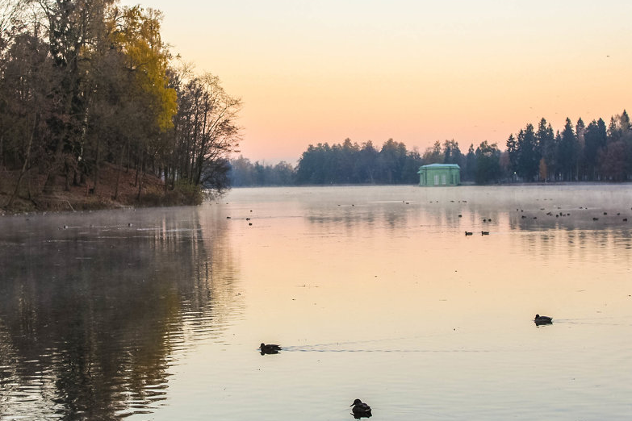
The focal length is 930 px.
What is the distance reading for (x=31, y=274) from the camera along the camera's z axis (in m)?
26.6

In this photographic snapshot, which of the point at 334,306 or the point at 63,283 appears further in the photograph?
the point at 63,283

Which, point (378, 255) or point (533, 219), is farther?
point (533, 219)

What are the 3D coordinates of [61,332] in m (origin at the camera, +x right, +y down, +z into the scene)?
(-4.51, 2.17, 16.53)

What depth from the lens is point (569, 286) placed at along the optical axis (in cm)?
2276

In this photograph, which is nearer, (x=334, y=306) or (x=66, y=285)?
(x=334, y=306)

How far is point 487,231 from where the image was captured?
45.2 metres

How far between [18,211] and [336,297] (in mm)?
53541

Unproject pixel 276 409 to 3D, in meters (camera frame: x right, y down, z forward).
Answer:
(-0.47, 2.37, 11.20)

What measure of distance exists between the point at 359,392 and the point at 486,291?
415 inches

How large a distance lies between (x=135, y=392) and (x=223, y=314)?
6788 mm

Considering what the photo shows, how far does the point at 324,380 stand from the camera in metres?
12.8

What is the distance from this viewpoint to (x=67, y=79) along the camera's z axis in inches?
2915

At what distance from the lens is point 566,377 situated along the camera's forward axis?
501 inches

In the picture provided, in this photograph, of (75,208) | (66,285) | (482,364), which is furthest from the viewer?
(75,208)

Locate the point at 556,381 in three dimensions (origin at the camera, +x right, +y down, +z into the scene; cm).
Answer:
(319, 227, 1250)

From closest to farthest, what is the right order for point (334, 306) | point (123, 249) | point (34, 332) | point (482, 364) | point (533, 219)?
point (482, 364)
point (34, 332)
point (334, 306)
point (123, 249)
point (533, 219)

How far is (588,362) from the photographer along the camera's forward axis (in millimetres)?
13702

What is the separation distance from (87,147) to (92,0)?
12091mm

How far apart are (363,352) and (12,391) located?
212 inches

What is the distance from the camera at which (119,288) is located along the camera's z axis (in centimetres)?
2317

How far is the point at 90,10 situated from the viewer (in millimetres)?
74926

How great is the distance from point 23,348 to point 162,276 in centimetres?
1093
